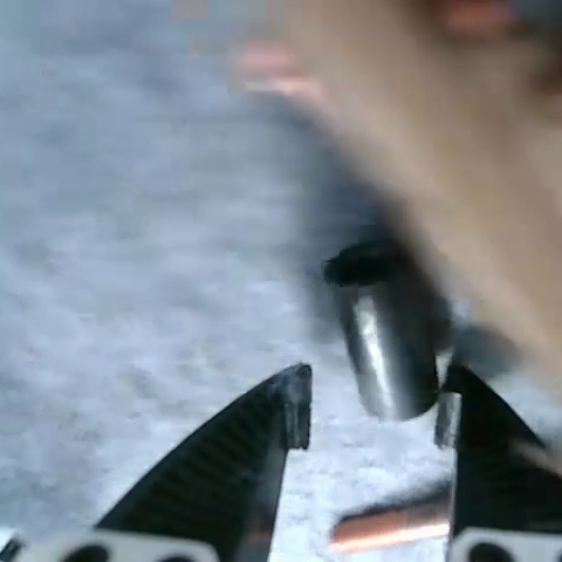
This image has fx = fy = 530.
Tell me if the dark sleeve would slide into a 9 mm opening without touching the sides.
=> no
What does the dark sleeve measure lengthwise?
=> 38 mm
the depth at the copper-coloured bolt?
=> 155 mm
